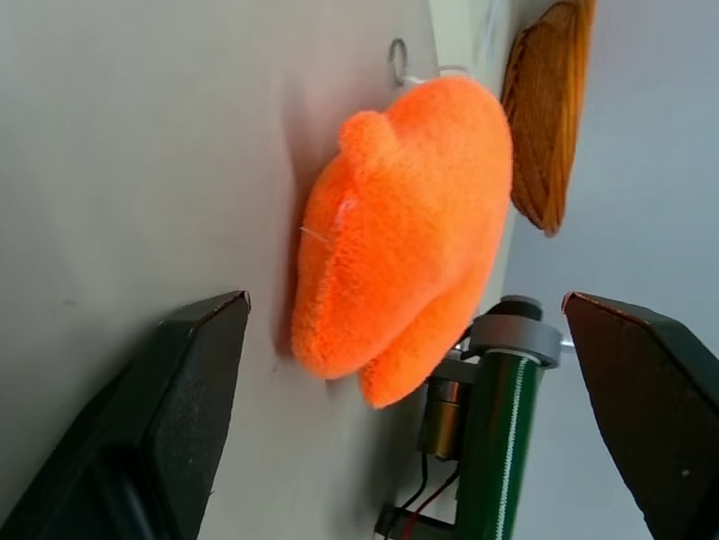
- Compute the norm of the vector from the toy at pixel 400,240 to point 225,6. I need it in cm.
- 6 centimetres.
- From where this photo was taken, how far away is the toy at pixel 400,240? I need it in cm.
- 11 centimetres.
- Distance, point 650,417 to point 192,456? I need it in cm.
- 7 centimetres.
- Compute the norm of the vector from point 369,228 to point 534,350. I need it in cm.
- 13 centimetres.
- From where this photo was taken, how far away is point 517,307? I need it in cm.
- 21 centimetres.
